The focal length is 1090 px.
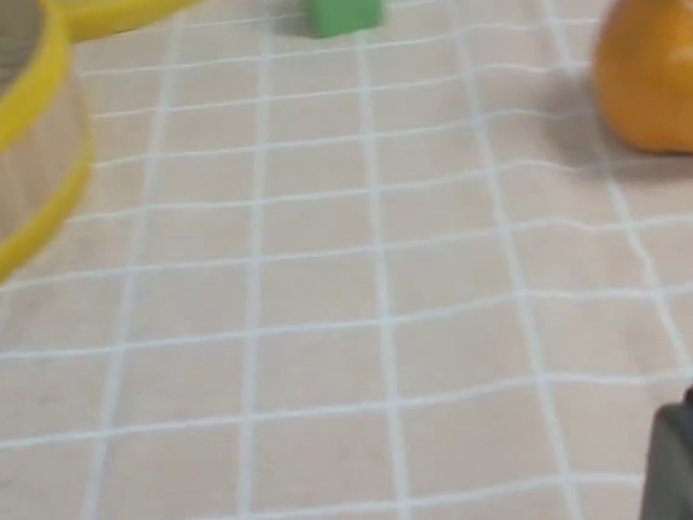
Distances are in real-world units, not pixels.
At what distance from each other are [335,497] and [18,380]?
125mm

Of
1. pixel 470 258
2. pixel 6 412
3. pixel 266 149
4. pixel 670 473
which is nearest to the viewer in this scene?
pixel 670 473

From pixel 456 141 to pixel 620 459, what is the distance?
17.3cm

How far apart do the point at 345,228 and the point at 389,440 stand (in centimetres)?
10.8

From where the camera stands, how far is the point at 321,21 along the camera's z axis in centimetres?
53.7

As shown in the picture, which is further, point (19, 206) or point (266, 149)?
point (266, 149)

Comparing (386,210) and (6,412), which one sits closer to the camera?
(6,412)

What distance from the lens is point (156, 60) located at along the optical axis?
0.539m

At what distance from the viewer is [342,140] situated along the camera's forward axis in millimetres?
474

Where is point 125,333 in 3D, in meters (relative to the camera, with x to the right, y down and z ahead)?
(-0.080, 0.027, 0.394)

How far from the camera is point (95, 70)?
53.8 cm

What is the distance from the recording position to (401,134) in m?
0.473

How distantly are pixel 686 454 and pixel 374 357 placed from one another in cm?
27.6

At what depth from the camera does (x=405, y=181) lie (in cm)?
44.7

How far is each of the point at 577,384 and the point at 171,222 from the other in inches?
6.93

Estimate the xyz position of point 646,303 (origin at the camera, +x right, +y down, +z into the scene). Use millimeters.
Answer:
(102, 15, 382)

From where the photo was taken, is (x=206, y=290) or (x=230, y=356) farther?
(x=206, y=290)

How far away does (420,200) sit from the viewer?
1.436ft

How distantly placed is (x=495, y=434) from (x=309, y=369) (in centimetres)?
6.8

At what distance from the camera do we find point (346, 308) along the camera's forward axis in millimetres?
395

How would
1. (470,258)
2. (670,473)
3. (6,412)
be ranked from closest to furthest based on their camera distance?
(670,473) → (6,412) → (470,258)

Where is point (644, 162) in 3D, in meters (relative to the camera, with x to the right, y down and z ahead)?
(0.118, -0.039, 0.442)

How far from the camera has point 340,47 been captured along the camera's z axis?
1.752 feet
